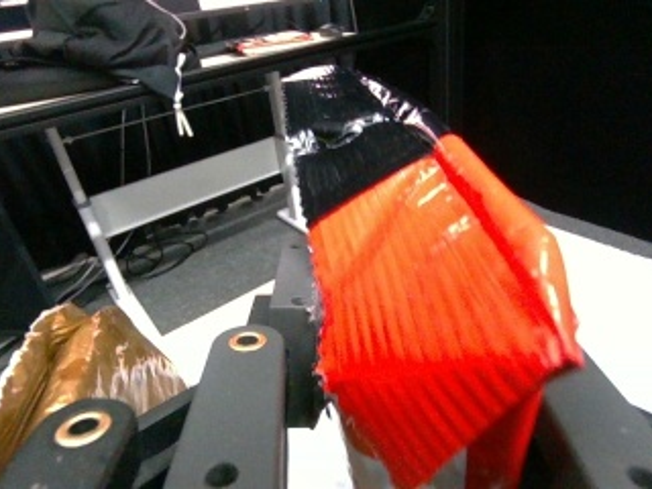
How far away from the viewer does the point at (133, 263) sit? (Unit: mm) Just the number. 1742
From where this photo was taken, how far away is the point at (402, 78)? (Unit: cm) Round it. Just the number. 135
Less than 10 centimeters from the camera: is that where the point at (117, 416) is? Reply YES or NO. YES
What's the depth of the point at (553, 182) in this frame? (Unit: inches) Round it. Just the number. 51
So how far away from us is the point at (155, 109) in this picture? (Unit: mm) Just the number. 1587
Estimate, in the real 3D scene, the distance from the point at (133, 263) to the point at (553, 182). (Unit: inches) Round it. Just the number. 60
